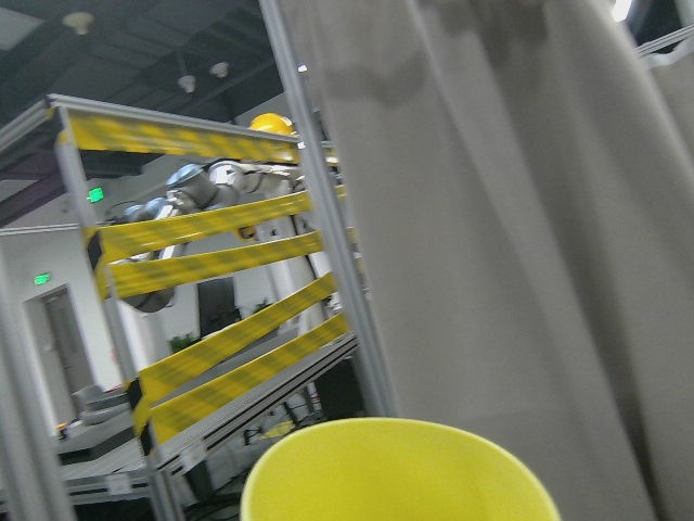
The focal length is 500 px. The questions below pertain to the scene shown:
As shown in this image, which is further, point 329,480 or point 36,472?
point 36,472

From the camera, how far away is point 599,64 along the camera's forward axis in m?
0.54

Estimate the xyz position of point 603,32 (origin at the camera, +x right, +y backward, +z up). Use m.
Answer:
(0.270, -0.528, 0.243)

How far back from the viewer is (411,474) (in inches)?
5.27

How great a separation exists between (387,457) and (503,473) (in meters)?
0.03

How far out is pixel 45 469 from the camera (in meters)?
0.48

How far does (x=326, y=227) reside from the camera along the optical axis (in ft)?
2.96

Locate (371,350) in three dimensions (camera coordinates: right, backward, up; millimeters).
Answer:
(43, -899, -156)

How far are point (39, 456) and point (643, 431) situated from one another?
2.090 feet

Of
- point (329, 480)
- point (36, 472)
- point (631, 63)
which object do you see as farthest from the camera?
point (631, 63)

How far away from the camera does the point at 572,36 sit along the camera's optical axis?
54.8cm

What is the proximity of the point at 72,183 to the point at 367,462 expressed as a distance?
115.8 centimetres

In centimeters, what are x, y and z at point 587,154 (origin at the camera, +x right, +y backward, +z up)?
(26.4, -55.4, 11.9)

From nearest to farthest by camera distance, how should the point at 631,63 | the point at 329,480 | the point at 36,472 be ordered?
1. the point at 329,480
2. the point at 36,472
3. the point at 631,63

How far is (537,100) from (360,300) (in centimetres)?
45.4

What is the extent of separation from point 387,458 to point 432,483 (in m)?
0.01

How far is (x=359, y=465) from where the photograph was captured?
5.26 inches

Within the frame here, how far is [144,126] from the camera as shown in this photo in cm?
127.6

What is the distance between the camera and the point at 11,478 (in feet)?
1.50

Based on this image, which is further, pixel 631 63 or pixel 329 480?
pixel 631 63

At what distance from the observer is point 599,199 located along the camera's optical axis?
1.816ft

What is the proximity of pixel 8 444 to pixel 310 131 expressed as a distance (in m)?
0.62
